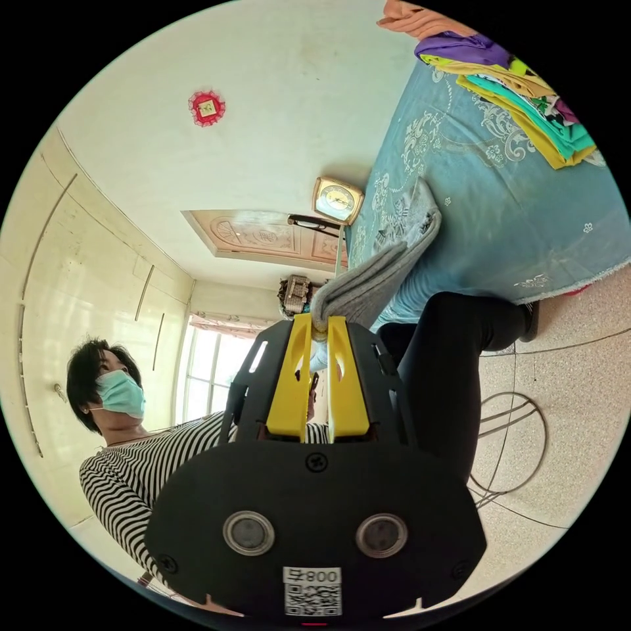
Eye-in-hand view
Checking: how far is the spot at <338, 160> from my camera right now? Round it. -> 32 in
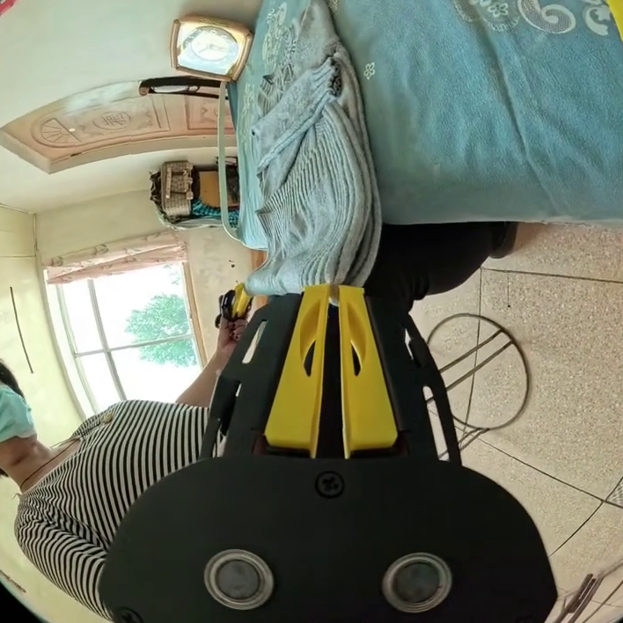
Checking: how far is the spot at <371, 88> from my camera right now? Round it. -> 7 in
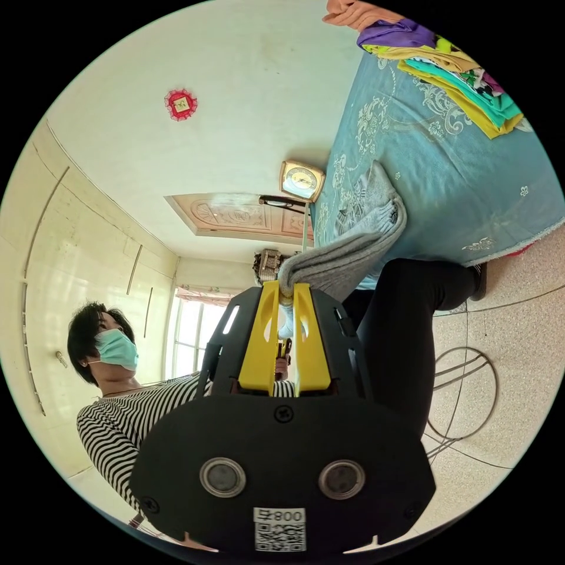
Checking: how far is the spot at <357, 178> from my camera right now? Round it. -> 20 in
